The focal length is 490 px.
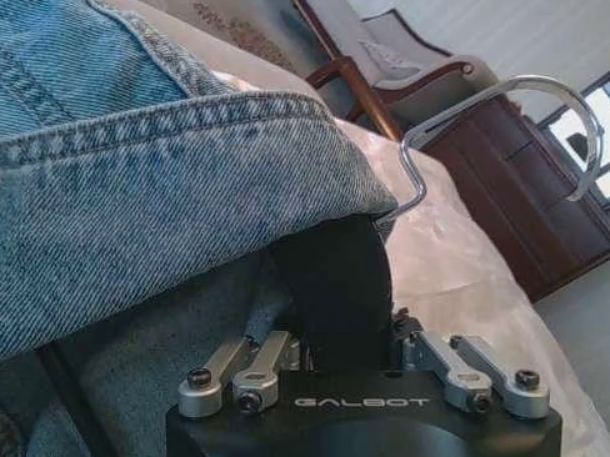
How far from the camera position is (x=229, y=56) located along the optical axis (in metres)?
1.294

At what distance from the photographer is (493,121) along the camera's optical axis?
2.837 meters

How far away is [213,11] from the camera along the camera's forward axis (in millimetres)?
2718

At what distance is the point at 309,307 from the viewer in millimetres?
173

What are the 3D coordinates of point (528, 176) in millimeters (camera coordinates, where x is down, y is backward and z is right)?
(-296, -2725, 1268)

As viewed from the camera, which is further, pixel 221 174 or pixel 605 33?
pixel 605 33

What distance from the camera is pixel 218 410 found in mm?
120

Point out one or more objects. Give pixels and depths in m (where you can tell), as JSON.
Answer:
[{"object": "collar", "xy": [179, 137], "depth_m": 0.146}, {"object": "clothes hanger", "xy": [334, 275]}]

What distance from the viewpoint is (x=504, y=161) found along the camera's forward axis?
9.188 ft

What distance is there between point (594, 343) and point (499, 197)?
1108 mm

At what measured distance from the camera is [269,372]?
0.128 m

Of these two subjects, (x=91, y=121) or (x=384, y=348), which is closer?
(x=91, y=121)

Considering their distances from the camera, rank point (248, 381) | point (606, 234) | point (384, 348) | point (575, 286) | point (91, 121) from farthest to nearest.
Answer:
point (575, 286)
point (606, 234)
point (384, 348)
point (91, 121)
point (248, 381)

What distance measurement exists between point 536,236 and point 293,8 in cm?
269.8

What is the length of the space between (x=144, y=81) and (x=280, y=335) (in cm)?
9.6

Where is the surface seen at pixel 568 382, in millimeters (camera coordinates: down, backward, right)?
(387, -1207, 659)

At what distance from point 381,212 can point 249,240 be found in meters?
0.053

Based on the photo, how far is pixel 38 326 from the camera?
0.449 ft
